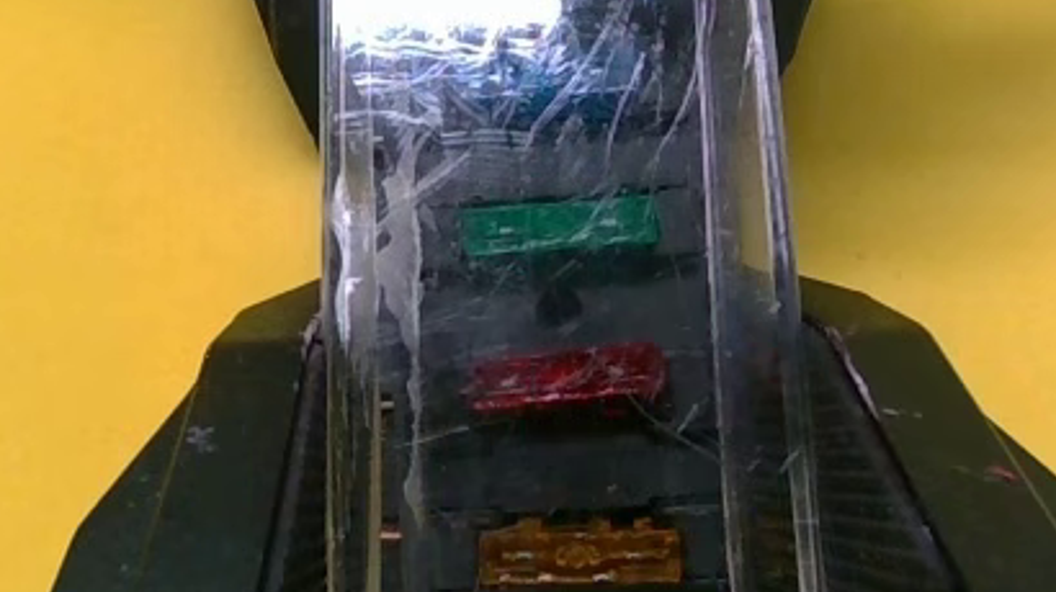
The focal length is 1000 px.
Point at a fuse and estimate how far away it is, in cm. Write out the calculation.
Position in the image: (598, 220)
Edges: (463, 233), (658, 219)
Span in the image = √((658 - 463)² + (233 - 219)²) = 196 px
Real span ≈ 1.9 cm
Depth = focal length · real span / span in the image = 1000 · 1.9 / 196 = 9.7 cm
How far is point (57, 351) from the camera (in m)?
0.139
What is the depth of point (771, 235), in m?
0.091
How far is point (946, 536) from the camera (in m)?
0.061
